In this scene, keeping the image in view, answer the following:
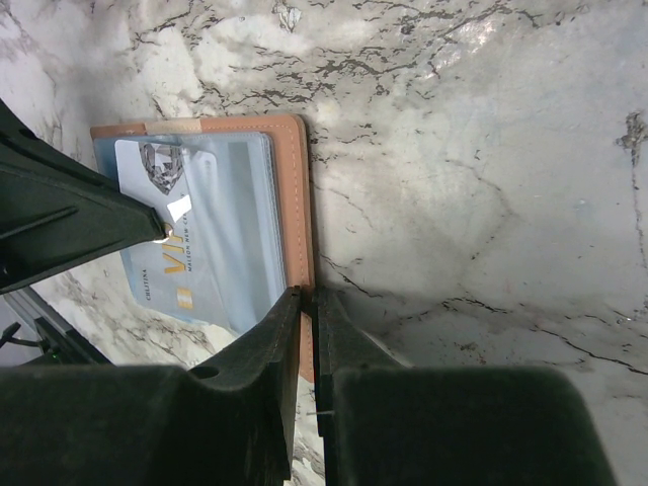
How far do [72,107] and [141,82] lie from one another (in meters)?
0.093

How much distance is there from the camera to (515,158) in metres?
0.094

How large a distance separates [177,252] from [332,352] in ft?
0.406

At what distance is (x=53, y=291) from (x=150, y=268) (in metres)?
0.321

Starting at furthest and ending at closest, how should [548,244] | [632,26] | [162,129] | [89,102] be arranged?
1. [89,102]
2. [162,129]
3. [548,244]
4. [632,26]

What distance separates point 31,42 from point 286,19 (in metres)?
0.226

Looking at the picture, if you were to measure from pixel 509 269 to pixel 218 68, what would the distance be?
0.124m

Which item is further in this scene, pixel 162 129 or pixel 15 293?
pixel 15 293

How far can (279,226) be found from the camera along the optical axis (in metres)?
0.146

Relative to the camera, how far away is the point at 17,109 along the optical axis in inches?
12.29

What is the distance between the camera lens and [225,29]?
141 mm

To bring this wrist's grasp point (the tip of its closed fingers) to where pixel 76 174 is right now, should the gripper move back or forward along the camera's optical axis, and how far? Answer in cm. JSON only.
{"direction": "forward", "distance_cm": 3.3}

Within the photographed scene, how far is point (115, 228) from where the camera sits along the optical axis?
0.178 meters

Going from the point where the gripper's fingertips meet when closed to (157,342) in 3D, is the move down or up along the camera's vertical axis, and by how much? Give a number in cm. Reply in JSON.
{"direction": "down", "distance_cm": 5.0}

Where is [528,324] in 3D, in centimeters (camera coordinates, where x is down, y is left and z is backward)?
(2.1, -5.4, -10.6)

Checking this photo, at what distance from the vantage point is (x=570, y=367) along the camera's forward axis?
0.335ft

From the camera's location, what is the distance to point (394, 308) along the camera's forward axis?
13.3 centimetres

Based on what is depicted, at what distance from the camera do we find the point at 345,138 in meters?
0.124

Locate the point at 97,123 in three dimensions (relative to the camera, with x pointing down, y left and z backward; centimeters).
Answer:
(-7.2, 13.4, -23.0)

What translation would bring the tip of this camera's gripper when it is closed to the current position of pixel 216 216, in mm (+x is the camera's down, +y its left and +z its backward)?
(-31, 39, -12)

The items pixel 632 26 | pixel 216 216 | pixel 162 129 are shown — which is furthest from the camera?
pixel 162 129

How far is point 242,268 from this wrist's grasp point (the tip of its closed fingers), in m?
0.034

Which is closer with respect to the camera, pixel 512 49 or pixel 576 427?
pixel 576 427

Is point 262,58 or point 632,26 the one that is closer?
point 632,26

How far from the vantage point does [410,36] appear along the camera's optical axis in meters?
0.101

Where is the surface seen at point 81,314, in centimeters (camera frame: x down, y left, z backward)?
(6.8, 24.5, -39.2)

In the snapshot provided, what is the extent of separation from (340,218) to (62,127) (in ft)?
0.775
